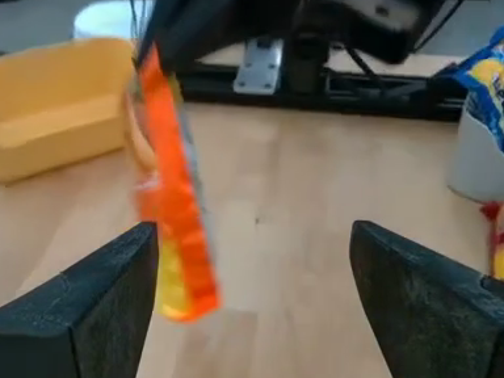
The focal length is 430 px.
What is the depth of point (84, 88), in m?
0.52
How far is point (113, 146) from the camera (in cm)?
45.3
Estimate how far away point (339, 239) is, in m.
0.36
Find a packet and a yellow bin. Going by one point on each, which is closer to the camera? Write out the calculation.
Packet: pixel (158, 138), depth ≈ 16.2 cm
Yellow bin: pixel (29, 101), depth ≈ 49.7 cm
Depths: 16.2 < 49.7
Closer to the camera: packet
